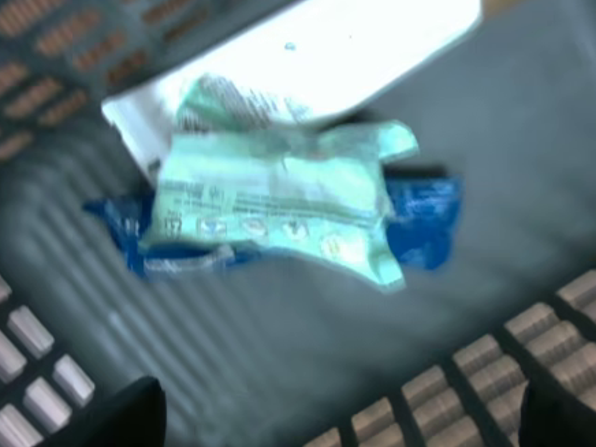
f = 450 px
Operator: Is the direct distance between the green packet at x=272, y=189 and the gripper's fingertips over 180 millimeters?
Robot: nope
Operator: Straight-line from the fingertips, is the blue pack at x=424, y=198 further than 200 millimeters away?
Robot: nope
